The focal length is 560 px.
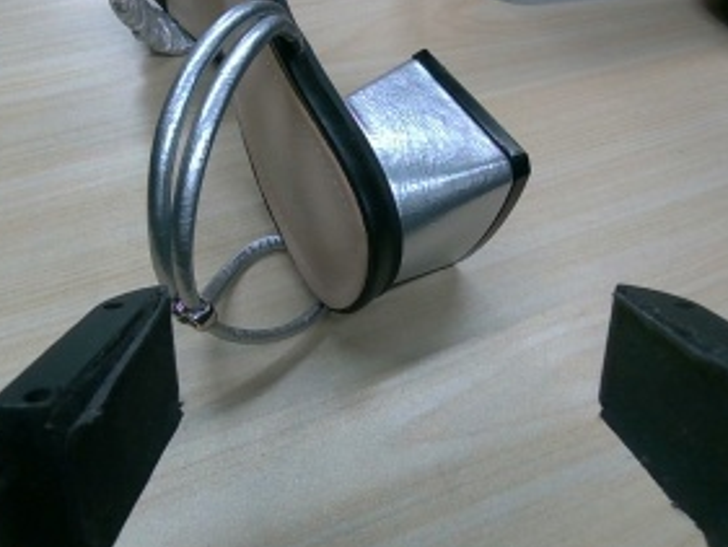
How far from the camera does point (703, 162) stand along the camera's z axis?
235mm

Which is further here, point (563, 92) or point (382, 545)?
point (563, 92)

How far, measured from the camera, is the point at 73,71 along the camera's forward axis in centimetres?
24.6

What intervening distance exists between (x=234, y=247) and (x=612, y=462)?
0.435 feet

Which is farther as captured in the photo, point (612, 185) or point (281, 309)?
point (612, 185)

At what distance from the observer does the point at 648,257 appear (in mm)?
201

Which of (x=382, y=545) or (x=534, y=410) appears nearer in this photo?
(x=382, y=545)

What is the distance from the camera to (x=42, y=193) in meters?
0.200

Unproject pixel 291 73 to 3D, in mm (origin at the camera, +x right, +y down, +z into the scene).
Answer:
(-19, -53, 149)

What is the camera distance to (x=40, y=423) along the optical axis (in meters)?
0.061

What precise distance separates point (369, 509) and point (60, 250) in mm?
131

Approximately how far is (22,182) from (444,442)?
0.175 meters

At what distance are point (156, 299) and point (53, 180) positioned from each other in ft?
0.480

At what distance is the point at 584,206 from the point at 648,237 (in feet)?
0.082

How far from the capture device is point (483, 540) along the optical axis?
5.52 inches

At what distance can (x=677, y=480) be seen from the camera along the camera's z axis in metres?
0.082

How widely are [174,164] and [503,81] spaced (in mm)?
189

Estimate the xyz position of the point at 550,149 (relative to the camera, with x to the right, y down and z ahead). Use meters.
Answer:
(0.077, -0.051, 0.234)

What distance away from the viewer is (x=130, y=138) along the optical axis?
0.725 feet

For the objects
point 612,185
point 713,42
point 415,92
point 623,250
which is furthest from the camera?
point 713,42

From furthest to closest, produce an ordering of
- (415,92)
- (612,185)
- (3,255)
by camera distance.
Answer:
(612,185), (3,255), (415,92)

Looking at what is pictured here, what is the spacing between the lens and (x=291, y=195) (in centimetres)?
16.6

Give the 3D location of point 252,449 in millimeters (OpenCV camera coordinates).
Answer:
(-30, 47, 150)
